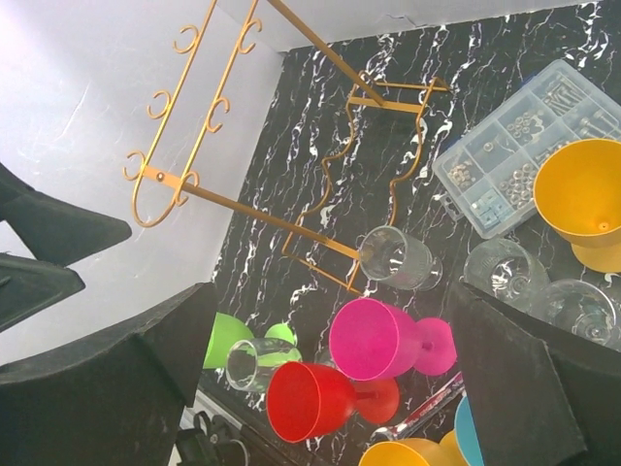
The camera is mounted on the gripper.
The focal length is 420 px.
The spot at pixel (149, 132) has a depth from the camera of 82.2 centimeters.
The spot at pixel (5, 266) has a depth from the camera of 23.7 centimeters.
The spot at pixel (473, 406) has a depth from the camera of 12.0 centimeters.
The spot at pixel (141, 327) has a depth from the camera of 10.0 centimeters.
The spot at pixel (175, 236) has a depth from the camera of 89.8 centimeters.
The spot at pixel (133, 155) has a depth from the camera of 80.9 centimeters.
